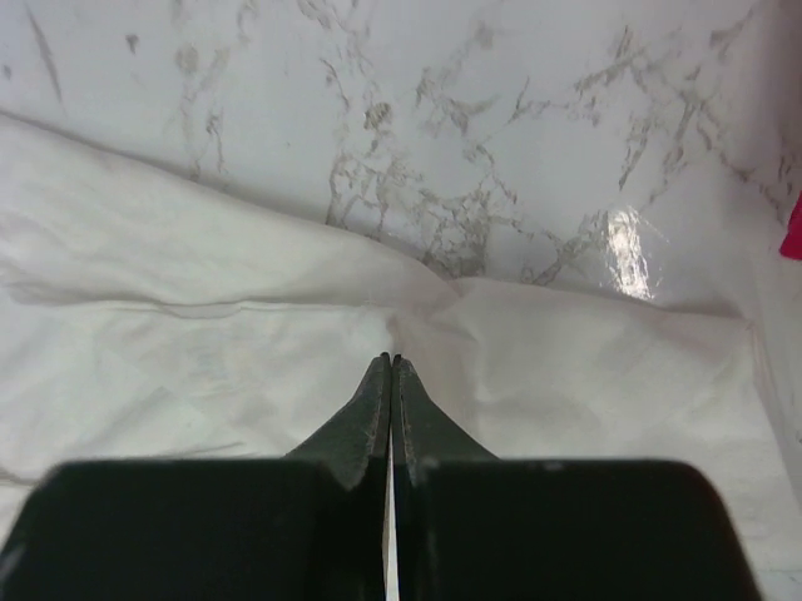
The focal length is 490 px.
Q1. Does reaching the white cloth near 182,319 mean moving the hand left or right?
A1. Left.

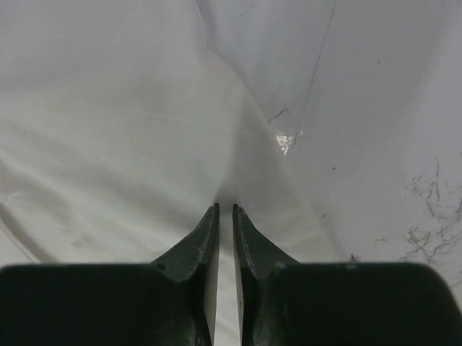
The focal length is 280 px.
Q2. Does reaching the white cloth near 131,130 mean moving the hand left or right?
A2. Left.

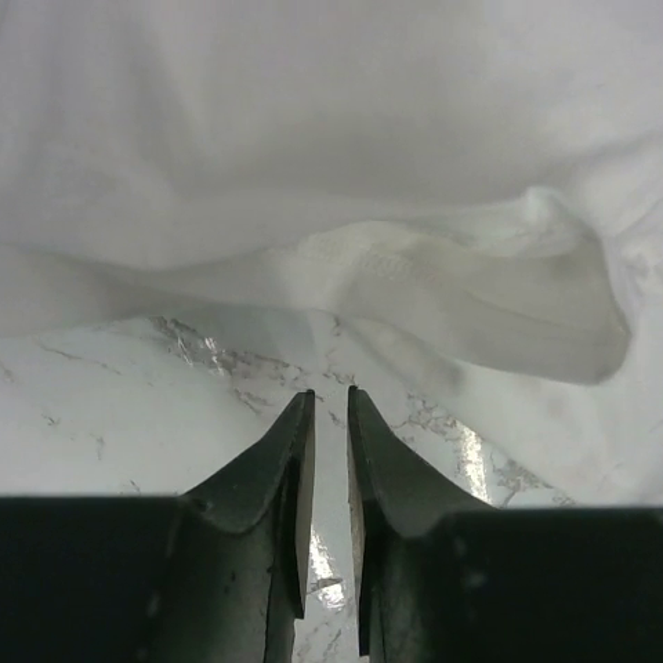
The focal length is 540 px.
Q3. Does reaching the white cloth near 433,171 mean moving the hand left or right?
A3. Right.

